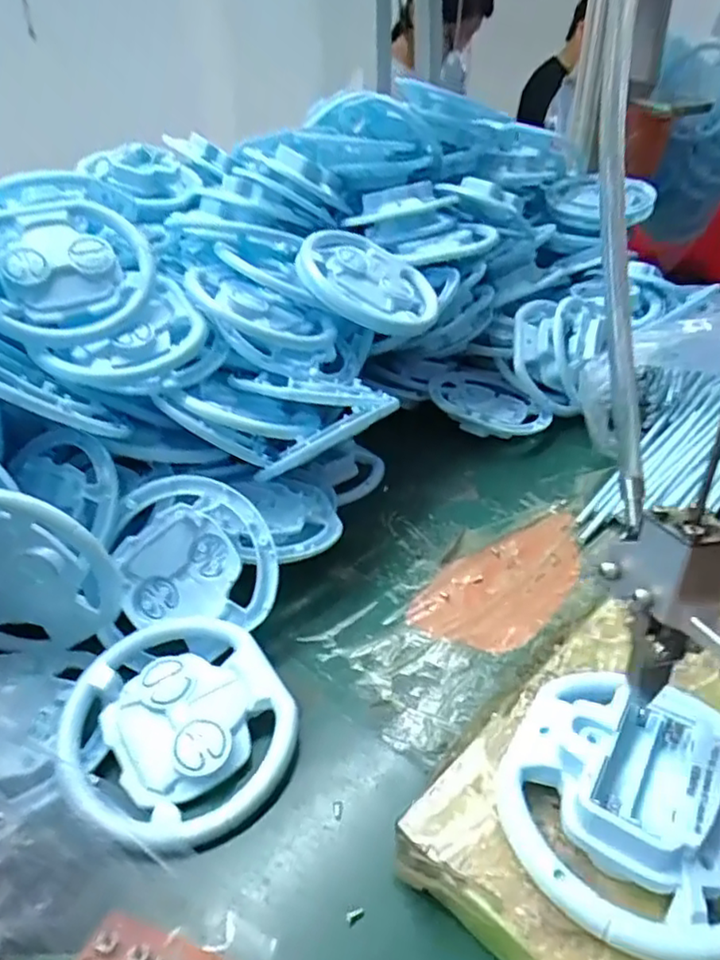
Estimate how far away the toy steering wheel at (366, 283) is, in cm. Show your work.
Edges: (301, 245), (433, 323)
True span: about 10.7 cm
Span in the image = sqrt((433 - 301)^2 + (323 - 245)^2) = 153 px
Focal length: about 630 px
Depth = focal length * true span / span in the image = 630 * 10.7 / 153 = 44.1 cm
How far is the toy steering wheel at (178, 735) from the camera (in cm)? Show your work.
Edges: (57, 735), (298, 735)
True span: about 11.3 cm
Span in the image = 298 - 57 = 241 px
Depth = focal length * true span / span in the image = 630 * 11.3 / 241 = 29.5 cm
